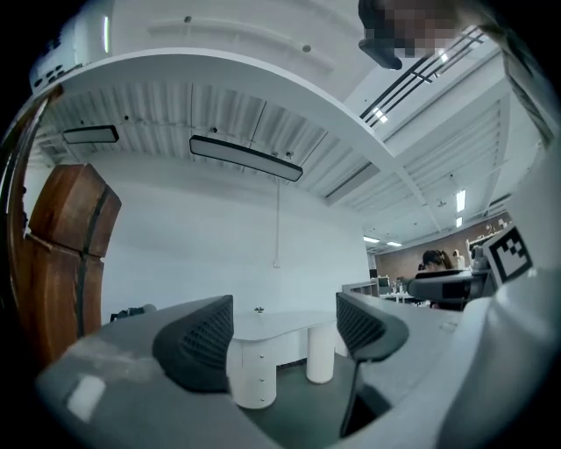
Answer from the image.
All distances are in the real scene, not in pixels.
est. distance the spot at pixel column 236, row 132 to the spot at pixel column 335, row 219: 2.0 m
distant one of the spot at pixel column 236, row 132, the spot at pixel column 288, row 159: the spot at pixel column 288, row 159
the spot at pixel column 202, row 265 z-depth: 1.2 m
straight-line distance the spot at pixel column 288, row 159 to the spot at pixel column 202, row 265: 1.6 m
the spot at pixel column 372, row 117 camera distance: 1.4 m
